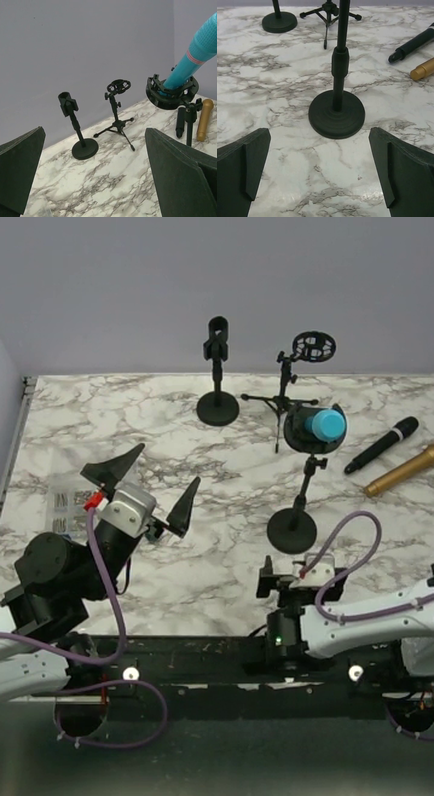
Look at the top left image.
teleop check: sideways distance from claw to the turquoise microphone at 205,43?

15.0 centimetres to the right

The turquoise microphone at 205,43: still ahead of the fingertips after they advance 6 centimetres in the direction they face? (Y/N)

Y

